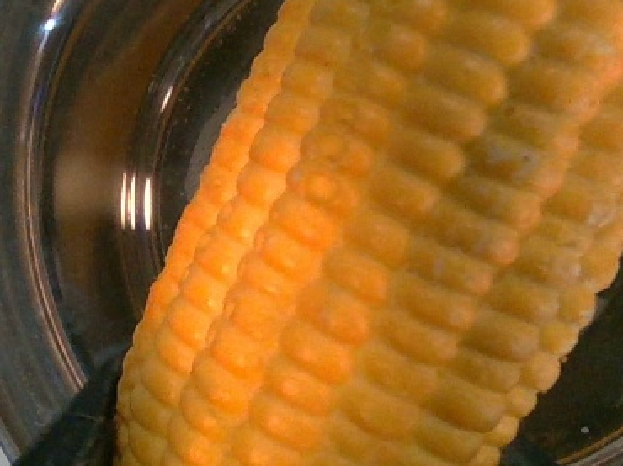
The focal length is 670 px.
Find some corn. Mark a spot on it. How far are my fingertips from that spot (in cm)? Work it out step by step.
Where the fingertips would meet: at (268, 385), depth ≈ 10.0 cm
Corn: at (502, 46), depth ≈ 6.5 cm
Ahead = object depth − fingertip depth = 6.5 − 10.0 = -3.5 cm
Right of the fingertips ≈ 2.0 cm
Down from the fingertips ≈ -4.1 cm
Straight-line distance = √(ahead² + right² + down²) = √((-3.5)² + 2.0² + (-4.1)²) = 5.7 cm
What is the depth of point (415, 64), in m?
0.067
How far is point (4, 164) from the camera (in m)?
0.173
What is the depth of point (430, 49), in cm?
6.7
